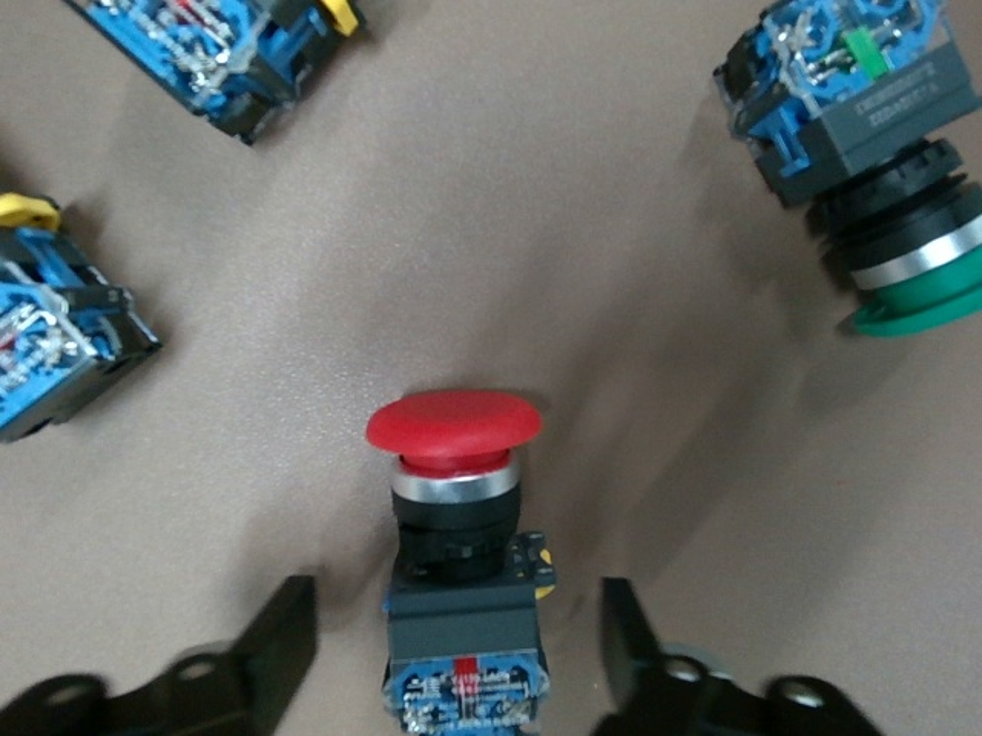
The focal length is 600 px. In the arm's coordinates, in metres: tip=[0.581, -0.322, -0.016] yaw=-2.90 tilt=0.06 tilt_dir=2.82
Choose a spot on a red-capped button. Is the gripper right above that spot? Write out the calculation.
Red-capped button: at (448, 433)
Going straight down, the gripper lands at: (458, 599)
Gap right in the picture ≈ 0.000 m
Gap up in the picture ≈ 0.056 m
Picture right, in the arm's axes = (cos(yaw), sin(yaw)) = (cos(-2.90), sin(-2.90)) = (-0.971, -0.239)
Picture up, in the arm's axes = (-sin(yaw), cos(yaw)) = (0.239, -0.971)
Move = gap right × picture right + gap up × picture up = 0.000 × (-0.971, -0.239) + 0.056 × (0.239, -0.971) = (0.013, -0.054) m
Target = tip + move = (0.581, -0.322) + (0.013, -0.054) = (0.594, -0.376) m
Distance to move = √(0.013² + (-0.054)²) = 0.056 m
Lined up (within 0.02 m)? 0.056 ≥ 0.02, so no
